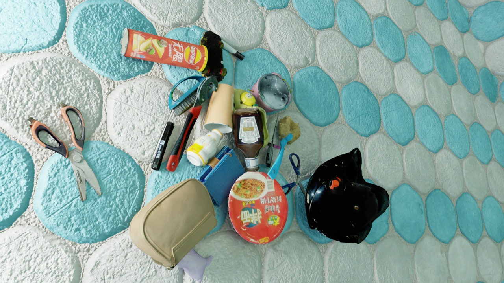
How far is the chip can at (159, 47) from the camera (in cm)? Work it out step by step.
Opposite edges: (120, 41), (207, 61)
Actual size parallel to the image plane ≈ 23.2 cm
Apparent size = sqrt((207 - 120)^2 + (61 - 41)^2) = 89 px
Focal length ≈ 360 px
Distance = focal length * actual size / apparent size = 360 * 23.2 / 89 = 93.8 cm
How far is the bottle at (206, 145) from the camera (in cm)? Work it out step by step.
Opposite edges: (220, 131), (189, 162)
Actual size parallel to the image plane ≈ 11.3 cm
Apparent size = sqrt((220 - 189)^2 + (162 - 131)^2) = 44 px
Distance = focal length * actual size / apparent size = 360 * 11.3 / 44 = 92.5 cm
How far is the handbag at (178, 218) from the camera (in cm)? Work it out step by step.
Opposite edges: (205, 186), (140, 250)
Actual size parallel to the image plane ≈ 21.0 cm
Apparent size = sqrt((205 - 140)^2 + (250 - 186)^2) = 91 px
Distance = focal length * actual size / apparent size = 360 * 21.0 / 91 = 83.1 cm
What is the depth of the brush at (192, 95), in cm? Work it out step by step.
Opposite edges: (168, 105), (217, 81)
Actual size parallel to the image plane ≈ 14.6 cm
Apparent size = sqrt((217 - 168)^2 + (105 - 81)^2) = 55 px
Distance = focal length * actual size / apparent size = 360 * 14.6 / 55 = 95.6 cm
